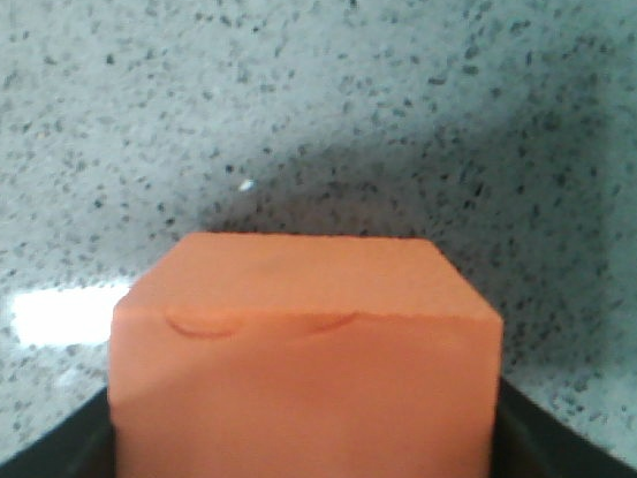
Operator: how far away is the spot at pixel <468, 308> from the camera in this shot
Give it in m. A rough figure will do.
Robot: 0.09 m
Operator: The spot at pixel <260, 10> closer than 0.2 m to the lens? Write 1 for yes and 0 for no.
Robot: 1
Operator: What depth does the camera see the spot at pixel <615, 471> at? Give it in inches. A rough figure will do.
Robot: 3 in
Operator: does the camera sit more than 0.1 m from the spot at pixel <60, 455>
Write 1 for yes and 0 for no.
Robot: 0
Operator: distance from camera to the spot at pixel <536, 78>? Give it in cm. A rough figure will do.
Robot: 14 cm
